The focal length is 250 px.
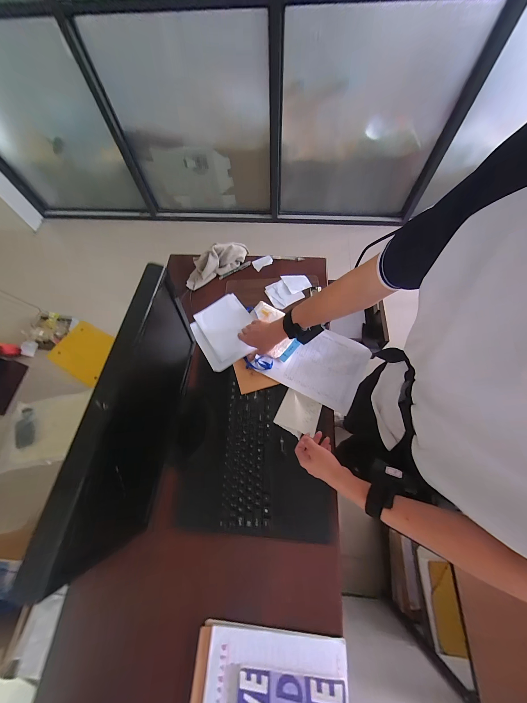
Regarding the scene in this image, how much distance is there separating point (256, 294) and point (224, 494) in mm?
605

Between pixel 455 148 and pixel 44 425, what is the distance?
247.1cm

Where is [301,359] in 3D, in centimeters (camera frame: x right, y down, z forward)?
(11.2, 2.2, 71.7)

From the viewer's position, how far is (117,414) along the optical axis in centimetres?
62.3

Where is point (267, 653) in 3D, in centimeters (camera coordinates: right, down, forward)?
(0.8, 57.2, 46.7)

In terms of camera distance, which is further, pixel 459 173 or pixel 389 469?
pixel 459 173

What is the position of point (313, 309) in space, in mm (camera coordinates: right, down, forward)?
(97, -82, 478)

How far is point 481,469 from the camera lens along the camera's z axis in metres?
0.28

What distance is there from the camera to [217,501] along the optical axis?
1.857 ft

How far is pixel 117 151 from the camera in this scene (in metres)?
1.59

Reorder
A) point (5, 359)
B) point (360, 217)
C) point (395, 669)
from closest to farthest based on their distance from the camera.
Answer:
point (395, 669) → point (5, 359) → point (360, 217)

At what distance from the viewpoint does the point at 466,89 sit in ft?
3.98

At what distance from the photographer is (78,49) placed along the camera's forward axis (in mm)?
1230

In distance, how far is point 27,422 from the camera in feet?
3.16

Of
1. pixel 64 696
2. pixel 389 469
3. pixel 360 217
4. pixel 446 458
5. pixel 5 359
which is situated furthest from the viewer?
pixel 360 217

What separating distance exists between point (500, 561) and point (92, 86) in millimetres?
2217

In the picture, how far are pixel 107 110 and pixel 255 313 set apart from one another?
5.365ft

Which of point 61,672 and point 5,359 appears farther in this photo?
point 5,359

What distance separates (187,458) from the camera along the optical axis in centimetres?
60.8

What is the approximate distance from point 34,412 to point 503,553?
4.526 ft

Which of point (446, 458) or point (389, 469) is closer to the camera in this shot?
point (446, 458)

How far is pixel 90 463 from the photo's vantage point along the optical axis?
563 millimetres

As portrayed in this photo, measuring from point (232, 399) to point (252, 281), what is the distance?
42.5cm
